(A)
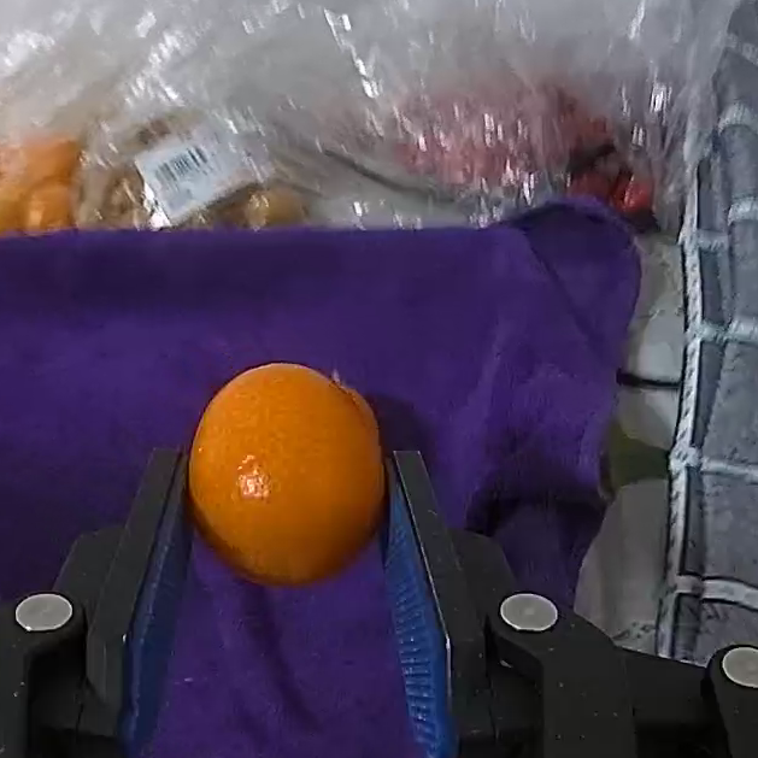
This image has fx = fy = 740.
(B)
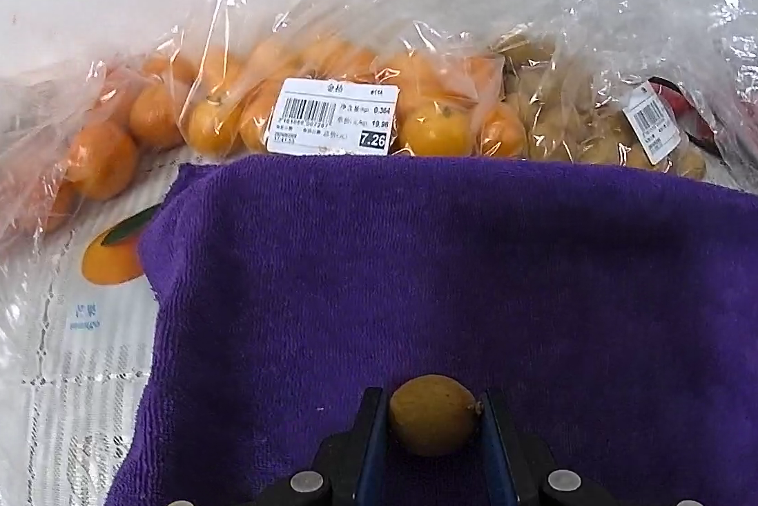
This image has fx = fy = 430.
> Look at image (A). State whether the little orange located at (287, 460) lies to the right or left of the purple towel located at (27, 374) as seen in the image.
Right.
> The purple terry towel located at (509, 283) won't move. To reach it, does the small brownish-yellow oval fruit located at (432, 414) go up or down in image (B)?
Up.
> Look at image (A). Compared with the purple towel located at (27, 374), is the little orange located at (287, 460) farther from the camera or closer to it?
Closer.
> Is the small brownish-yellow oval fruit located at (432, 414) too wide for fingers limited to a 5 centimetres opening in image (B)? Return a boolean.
False
